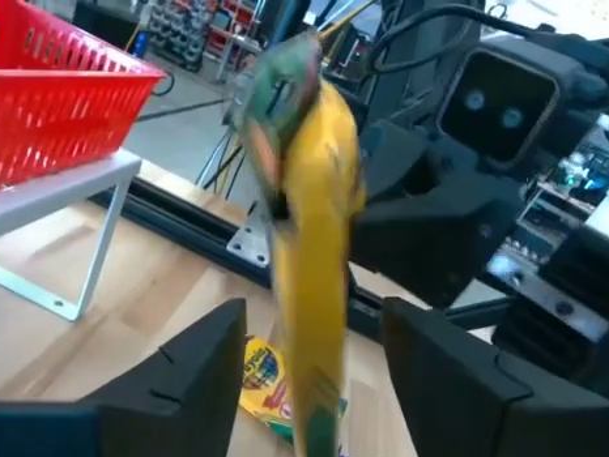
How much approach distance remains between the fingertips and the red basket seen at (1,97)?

6.0 centimetres

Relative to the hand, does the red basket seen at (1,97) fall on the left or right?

left

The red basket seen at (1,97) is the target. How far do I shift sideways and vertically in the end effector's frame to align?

left 10.9 centimetres, up 5.2 centimetres

